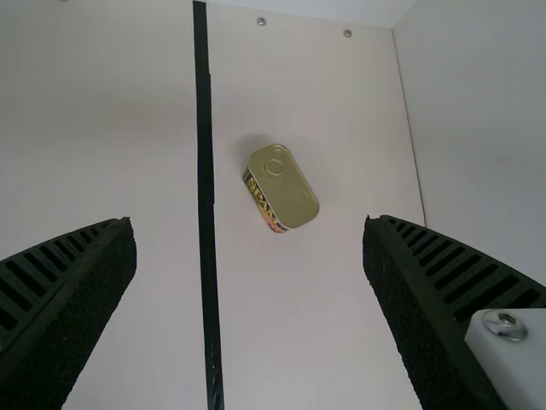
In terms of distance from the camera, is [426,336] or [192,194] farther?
[192,194]

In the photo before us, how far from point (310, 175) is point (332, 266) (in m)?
0.123

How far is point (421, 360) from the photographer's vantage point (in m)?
0.073

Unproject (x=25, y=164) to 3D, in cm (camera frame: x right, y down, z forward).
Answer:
(-27.3, -4.4, 36.5)

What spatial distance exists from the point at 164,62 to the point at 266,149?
18.5cm

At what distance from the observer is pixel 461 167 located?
431 mm

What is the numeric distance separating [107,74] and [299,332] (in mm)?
394

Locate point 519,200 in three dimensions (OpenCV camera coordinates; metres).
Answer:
(0.267, -0.005, 0.360)

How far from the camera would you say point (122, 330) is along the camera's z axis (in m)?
0.351

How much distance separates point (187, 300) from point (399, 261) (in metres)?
0.329

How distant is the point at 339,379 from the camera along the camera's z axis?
1.310 ft

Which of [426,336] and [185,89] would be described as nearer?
[426,336]

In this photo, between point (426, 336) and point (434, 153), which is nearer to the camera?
point (426, 336)

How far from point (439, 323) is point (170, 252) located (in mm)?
351

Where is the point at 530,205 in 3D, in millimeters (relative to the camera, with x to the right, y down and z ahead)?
(271, 1, 350)

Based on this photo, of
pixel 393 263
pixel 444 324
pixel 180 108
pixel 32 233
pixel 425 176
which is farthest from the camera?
pixel 425 176

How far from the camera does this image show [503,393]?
53 millimetres

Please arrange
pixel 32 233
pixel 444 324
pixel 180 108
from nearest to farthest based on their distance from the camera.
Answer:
pixel 444 324, pixel 32 233, pixel 180 108

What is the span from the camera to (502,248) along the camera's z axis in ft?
1.254

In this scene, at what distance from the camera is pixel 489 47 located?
0.390 meters

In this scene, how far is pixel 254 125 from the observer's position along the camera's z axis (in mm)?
448

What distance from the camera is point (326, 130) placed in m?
0.477

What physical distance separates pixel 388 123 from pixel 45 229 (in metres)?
0.471
